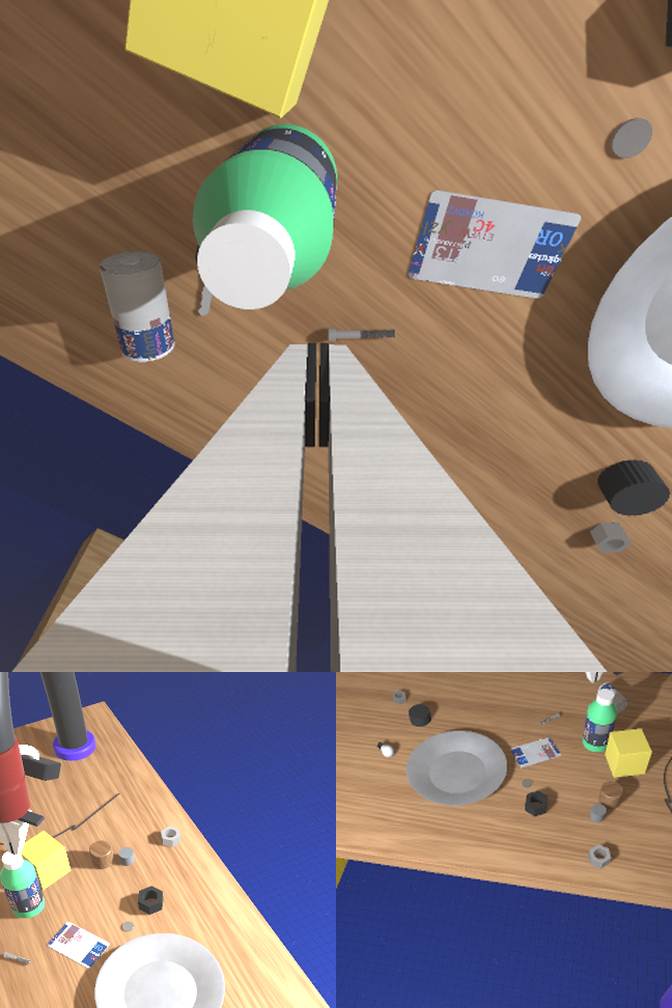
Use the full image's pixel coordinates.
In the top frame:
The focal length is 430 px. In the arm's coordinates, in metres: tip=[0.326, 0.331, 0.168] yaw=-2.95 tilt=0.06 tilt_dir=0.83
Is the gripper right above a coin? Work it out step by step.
Coin: pixel (632, 138)
Spot straight below the gripper: (334, 201)
Error right in the picture ≈ 0.149 m
Error up in the picture ≈ 0.036 m
Picture right, in the arm's axes = (cos(yaw), sin(yaw)) = (cos(-2.95), sin(-2.95)) = (-0.982, -0.190)
Picture up, in the arm's axes = (-sin(yaw), cos(yaw)) = (0.190, -0.982)
Move = error right × picture right + error up × picture up = 0.149 × (-0.982, -0.190) + 0.036 × (0.190, -0.982) = (-0.139, -0.064) m
New position = tip + move = (0.326, 0.331) + (-0.139, -0.064) = (0.187, 0.267) m
Length of the move = √((-0.139)² + (-0.064)²) = 0.153 m
Lined up (within 0.02 m)? 0.153 ≥ 0.02, so no
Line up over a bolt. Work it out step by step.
Bolt: pixel (359, 333)
Spot straight below the gripper: (334, 201)
Error right in the picture ≈ 0.018 m
Error up in the picture ≈ -0.084 m
Picture right, in the arm's axes = (cos(yaw), sin(yaw)) = (cos(-2.95), sin(-2.95)) = (-0.982, -0.190)
Picture up, in the arm's axes = (-sin(yaw), cos(yaw)) = (0.190, -0.982)
Move = error right × picture right + error up × picture up = 0.018 × (-0.982, -0.190) + (-0.084) × (0.190, -0.982) = (-0.034, 0.079) m
New position = tip + move = (0.326, 0.331) + (-0.034, 0.079) = (0.292, 0.410) m
Length of the move = √((-0.034)² + 0.079²) = 0.086 m
Lined up before the move (within 0.02 m)? 0.086 ≥ 0.02, so no
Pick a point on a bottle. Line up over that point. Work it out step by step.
Bottle: pixel (266, 217)
Spot straight below the gripper: (334, 201)
Error right in the picture ≈ -0.020 m
Error up in the picture ≈ 0.025 m (measured in the arm's xy plane; from this camera angle, the point appears below the landing spot)
Picture right, in the arm's axes = (cos(yaw), sin(yaw)) = (cos(-2.95), sin(-2.95)) = (-0.982, -0.190)
Picture up, in the arm's axes = (-sin(yaw), cos(yaw)) = (0.190, -0.982)
Move = error right × picture right + error up × picture up = -0.020 × (-0.982, -0.190) + 0.025 × (0.190, -0.982) = (0.024, -0.021) m
New position = tip + move = (0.326, 0.331) + (0.024, -0.021) = (0.350, 0.310) m
Length of the move = √(0.024² + (-0.021)²) = 0.032 m
Lined up before the move (within 0.02 m)? 0.032 ≥ 0.02, so no
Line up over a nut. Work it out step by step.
Nut: pixel (611, 538)
Spot straight below the gripper: (334, 201)
Error right in the picture ≈ 0.255 m
Error up in the picture ≈ -0.286 m
Picture right, in the arm's axes = (cos(yaw), sin(yaw)) = (cos(-2.95), sin(-2.95)) = (-0.982, -0.190)
Picture up, in the arm's axes = (-sin(yaw), cos(yaw)) = (0.190, -0.982)
Move = error right × picture right + error up × picture up = 0.255 × (-0.982, -0.190) + (-0.286) × (0.190, -0.982) = (-0.305, 0.232) m
New position = tip + move = (0.326, 0.331) + (-0.305, 0.232) = (0.021, 0.563) m
Length of the move = √((-0.305)² + 0.232²) = 0.383 m
Lined up before the move (within 0.02 m)? 0.383 ≥ 0.02, so no
